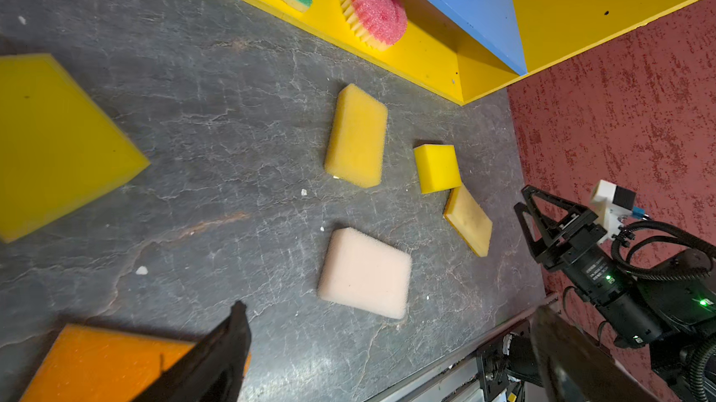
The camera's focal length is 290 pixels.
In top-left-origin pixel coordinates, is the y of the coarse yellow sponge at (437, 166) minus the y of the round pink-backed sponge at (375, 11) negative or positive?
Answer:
positive
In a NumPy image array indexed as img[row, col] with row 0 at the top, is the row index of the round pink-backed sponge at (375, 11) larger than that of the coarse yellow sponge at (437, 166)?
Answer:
no
